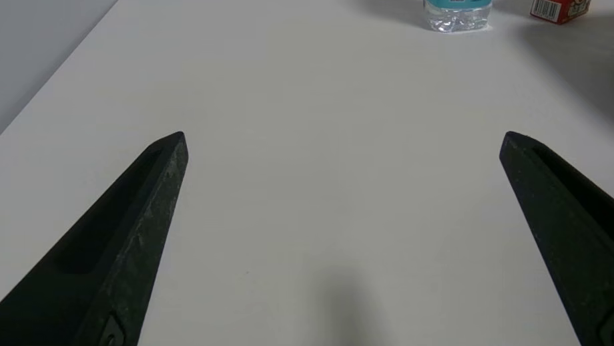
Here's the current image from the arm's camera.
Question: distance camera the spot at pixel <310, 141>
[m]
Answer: It's about 0.329 meters away.

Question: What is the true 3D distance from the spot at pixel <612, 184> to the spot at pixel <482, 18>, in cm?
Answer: They're about 23.3 centimeters apart.

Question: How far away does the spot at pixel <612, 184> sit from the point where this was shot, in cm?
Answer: Depth: 28.0 centimeters.

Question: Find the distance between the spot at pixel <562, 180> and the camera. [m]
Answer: Approximately 0.108 meters.

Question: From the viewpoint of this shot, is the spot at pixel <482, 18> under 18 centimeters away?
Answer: nope

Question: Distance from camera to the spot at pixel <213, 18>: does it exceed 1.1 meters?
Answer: nope

